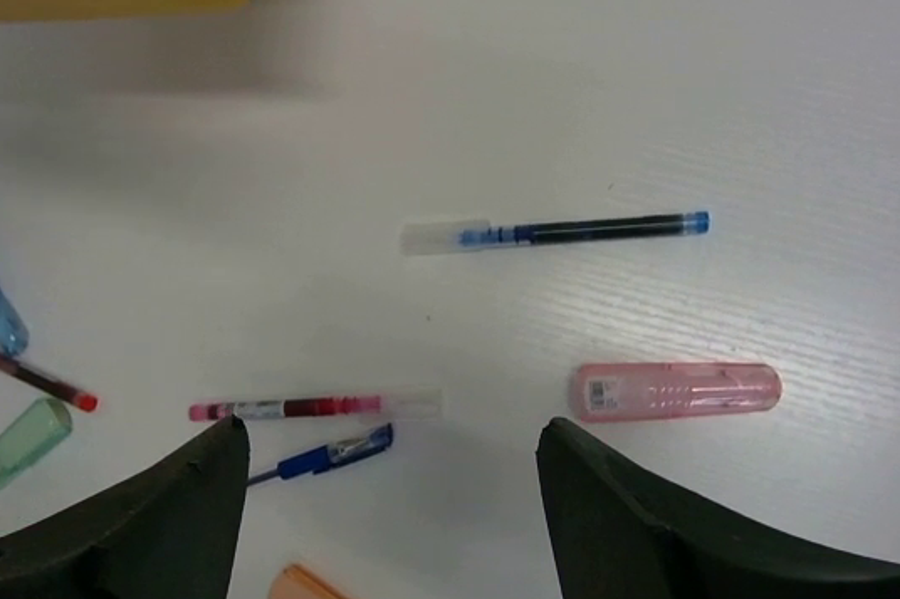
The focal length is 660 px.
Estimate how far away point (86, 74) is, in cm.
39.9
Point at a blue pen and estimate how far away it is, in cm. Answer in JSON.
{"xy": [439, 237], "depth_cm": 33.1}
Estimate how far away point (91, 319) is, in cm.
39.0
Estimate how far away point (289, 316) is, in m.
0.35
